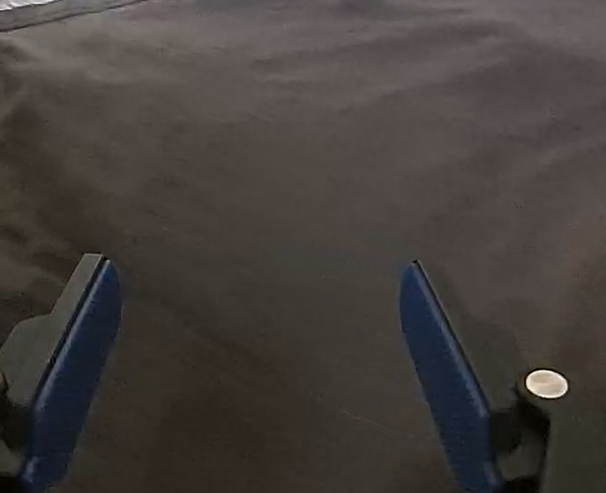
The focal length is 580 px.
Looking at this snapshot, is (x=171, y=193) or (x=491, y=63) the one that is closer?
(x=171, y=193)

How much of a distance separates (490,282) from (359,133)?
8.4cm

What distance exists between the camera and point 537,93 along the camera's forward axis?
0.875ft

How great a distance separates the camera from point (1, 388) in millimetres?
77

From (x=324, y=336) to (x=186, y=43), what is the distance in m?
0.160

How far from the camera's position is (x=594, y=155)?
0.245 meters

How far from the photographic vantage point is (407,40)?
27.4 centimetres

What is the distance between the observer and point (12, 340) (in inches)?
3.49

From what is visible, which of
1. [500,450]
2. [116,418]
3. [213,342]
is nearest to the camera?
[500,450]

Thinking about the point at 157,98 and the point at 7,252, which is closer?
the point at 7,252

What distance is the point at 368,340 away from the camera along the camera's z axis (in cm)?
18.5

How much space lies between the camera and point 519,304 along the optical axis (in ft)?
0.649

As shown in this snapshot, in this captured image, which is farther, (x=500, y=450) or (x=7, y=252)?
(x=7, y=252)

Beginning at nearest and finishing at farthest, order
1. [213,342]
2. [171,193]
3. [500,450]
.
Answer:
[500,450] < [213,342] < [171,193]

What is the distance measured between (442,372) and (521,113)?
0.198 m

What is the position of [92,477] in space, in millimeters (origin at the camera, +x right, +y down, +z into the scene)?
(-56, 67, 144)

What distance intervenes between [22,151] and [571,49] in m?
0.278

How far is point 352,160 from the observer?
0.228 meters

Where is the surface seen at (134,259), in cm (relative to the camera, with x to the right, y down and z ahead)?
(-5.6, 0.6, 18.8)

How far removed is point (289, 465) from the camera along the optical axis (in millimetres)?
158

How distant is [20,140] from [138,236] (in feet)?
0.228

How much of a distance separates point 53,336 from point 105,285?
2.2 cm

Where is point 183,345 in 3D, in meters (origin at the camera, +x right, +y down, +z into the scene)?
(-0.036, 0.031, 0.173)
